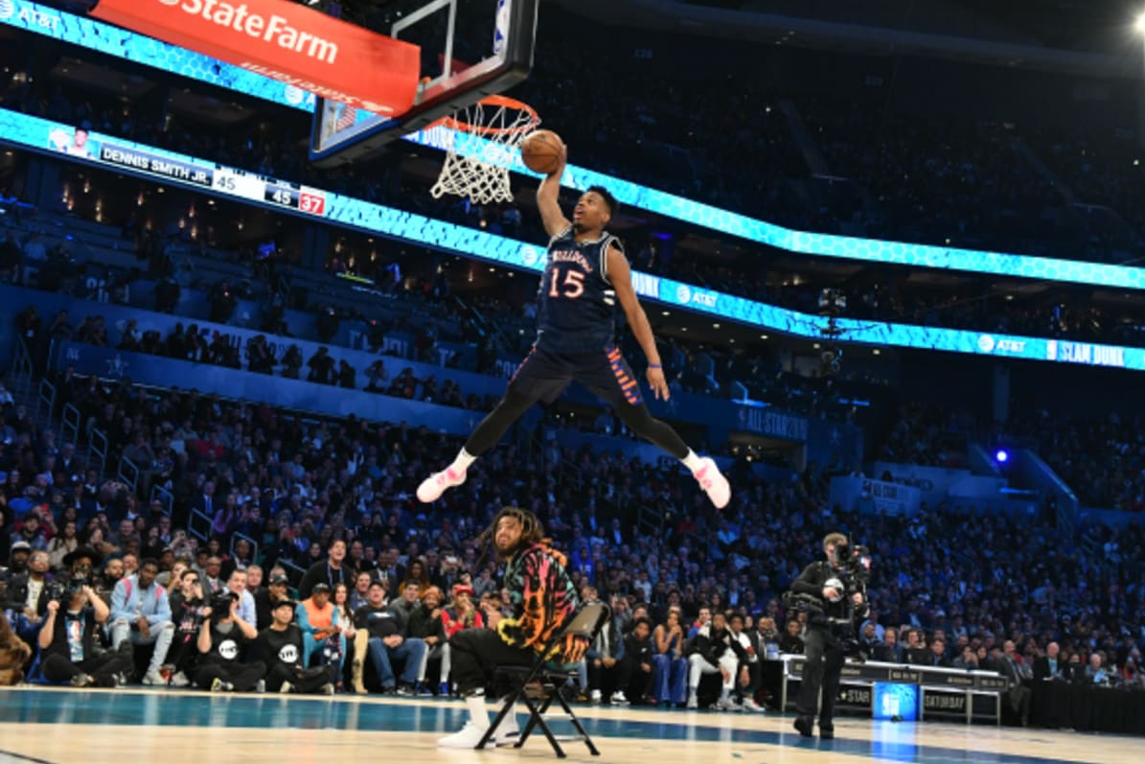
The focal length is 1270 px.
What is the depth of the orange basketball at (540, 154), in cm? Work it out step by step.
Endpoints: (520, 152), (566, 152)
True span ≈ 24.8 cm
Span in the image = 566 - 520 = 46 px
Depth = focal length * true span / span in the image = 1270 * 24.8 / 46 = 684.7 cm
